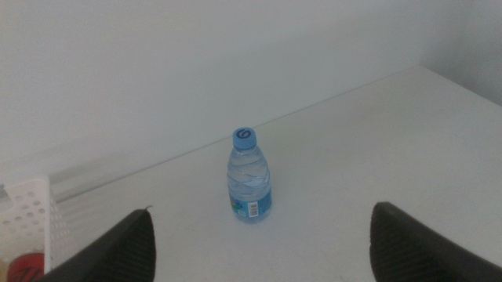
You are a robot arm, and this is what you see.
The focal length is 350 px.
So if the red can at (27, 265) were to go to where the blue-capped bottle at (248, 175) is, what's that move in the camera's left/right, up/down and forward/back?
318 mm right, 132 mm up, 18 mm back.
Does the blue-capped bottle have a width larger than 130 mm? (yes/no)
No.
